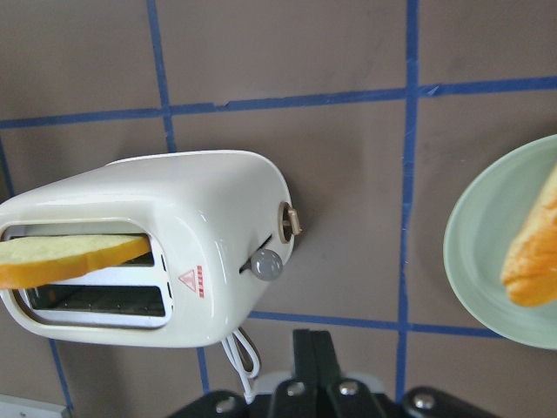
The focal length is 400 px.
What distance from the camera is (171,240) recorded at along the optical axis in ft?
0.898

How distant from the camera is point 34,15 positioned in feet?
1.408

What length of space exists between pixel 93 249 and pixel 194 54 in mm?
230

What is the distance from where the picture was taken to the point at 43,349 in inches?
23.35

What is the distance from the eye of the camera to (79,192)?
29.4cm

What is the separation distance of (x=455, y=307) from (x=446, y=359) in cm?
6.3

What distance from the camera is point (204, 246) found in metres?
0.271

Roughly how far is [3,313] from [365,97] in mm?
601

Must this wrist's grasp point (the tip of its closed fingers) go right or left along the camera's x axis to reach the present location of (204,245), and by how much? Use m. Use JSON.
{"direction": "left", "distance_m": 0.064}

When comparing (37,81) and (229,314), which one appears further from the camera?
(37,81)

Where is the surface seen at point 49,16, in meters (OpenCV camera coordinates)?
(-0.250, -0.202, 0.425)

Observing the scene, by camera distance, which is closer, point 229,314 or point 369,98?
point 229,314

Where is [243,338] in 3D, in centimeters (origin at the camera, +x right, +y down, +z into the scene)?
(-4.9, 15.9, 48.6)

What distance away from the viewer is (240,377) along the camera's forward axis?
50.7 centimetres

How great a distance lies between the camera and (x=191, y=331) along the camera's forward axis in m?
0.293

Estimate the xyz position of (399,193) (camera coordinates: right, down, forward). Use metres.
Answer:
(0.110, -0.012, 0.386)

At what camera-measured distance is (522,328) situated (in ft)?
1.252

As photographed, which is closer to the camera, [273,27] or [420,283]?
[273,27]

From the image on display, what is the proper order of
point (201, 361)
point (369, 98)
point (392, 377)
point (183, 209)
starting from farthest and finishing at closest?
point (201, 361) > point (392, 377) > point (369, 98) > point (183, 209)

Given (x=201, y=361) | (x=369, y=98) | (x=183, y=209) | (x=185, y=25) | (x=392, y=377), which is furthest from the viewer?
(x=201, y=361)

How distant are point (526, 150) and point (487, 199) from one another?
5.2cm

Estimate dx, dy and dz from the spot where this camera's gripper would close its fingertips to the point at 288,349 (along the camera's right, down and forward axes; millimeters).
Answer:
(-5, 110, 317)

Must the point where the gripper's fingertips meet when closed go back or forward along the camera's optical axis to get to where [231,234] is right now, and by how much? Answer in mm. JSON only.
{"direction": "forward", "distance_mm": 127}

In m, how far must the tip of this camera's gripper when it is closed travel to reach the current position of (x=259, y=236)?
0.172

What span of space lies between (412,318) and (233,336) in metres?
0.210

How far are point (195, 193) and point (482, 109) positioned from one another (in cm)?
25.2

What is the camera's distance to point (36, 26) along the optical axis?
0.432 meters
